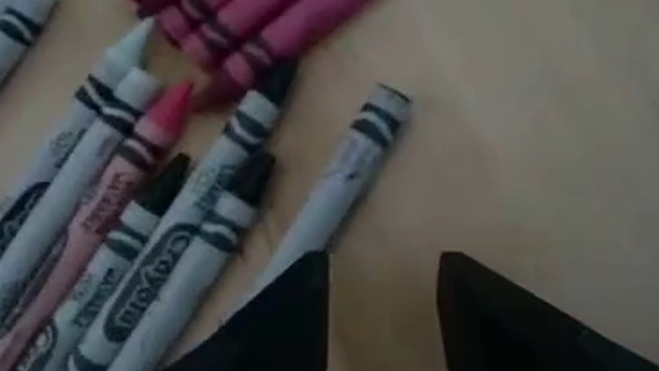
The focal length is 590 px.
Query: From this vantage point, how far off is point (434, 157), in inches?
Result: 4.7
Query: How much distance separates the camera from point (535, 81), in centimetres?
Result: 11.7
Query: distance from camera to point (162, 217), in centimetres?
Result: 12.5
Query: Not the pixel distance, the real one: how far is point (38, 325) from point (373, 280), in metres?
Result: 0.073
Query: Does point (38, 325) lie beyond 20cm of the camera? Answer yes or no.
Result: No.
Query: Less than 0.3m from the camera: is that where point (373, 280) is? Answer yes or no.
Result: Yes.
